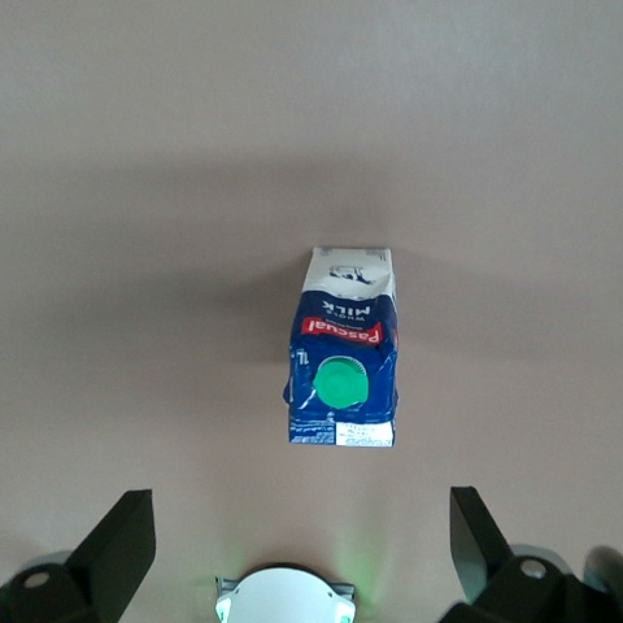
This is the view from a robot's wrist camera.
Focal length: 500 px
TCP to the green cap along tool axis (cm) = 15
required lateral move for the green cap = right
